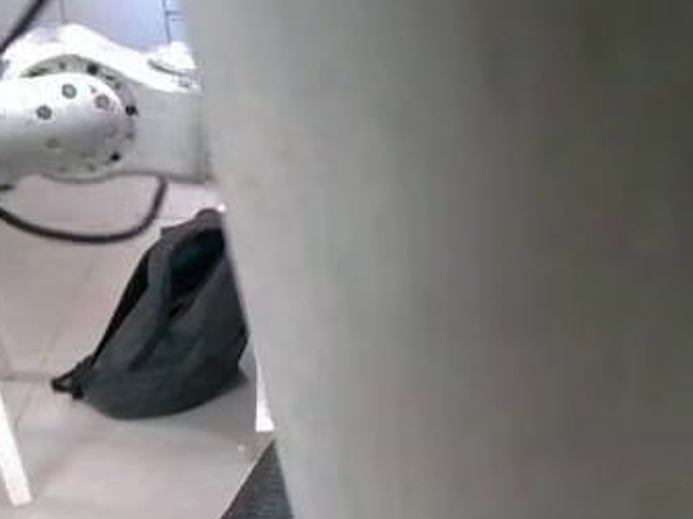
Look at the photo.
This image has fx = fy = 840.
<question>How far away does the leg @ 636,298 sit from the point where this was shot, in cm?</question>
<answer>about 4.0 centimeters</answer>
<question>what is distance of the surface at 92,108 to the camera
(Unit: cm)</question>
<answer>about 34.7 centimeters</answer>
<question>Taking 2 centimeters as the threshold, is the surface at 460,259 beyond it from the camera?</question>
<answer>yes</answer>
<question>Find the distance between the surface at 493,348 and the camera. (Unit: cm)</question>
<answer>about 4.3 centimeters</answer>
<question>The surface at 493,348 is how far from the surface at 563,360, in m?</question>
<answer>about 0.004 meters</answer>
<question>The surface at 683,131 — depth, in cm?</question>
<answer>about 3.7 centimeters</answer>
